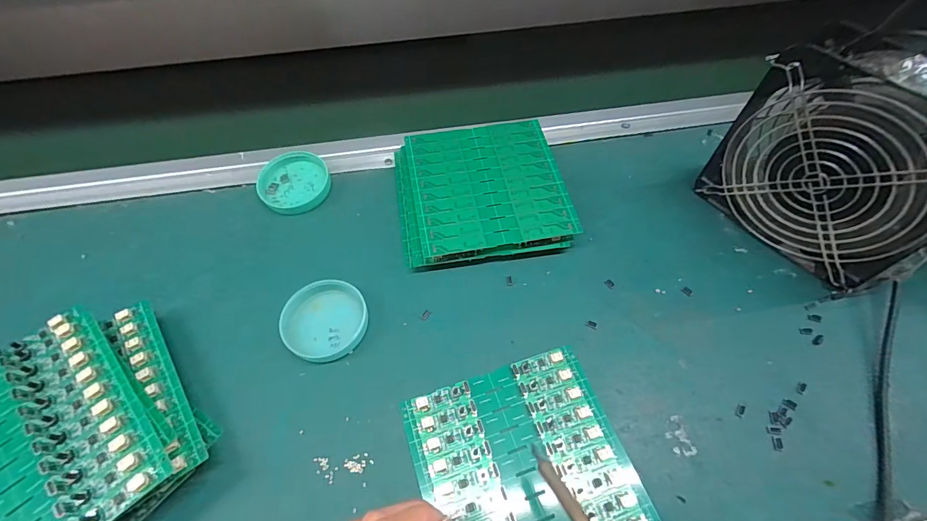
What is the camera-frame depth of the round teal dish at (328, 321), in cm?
32.2
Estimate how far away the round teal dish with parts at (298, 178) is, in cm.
39.4
